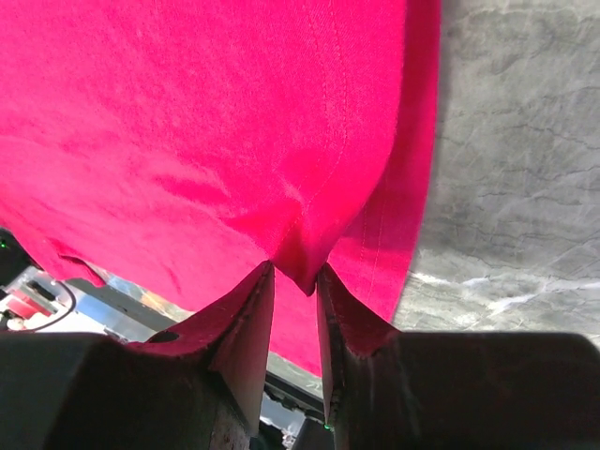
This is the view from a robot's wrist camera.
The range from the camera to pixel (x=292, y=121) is 13 cm.
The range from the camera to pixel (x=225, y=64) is 12 cm.
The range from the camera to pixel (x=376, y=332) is 8 cm.
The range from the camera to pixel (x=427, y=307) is 18 cm.
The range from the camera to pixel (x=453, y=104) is 10 cm.
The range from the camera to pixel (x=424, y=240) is 14 cm.
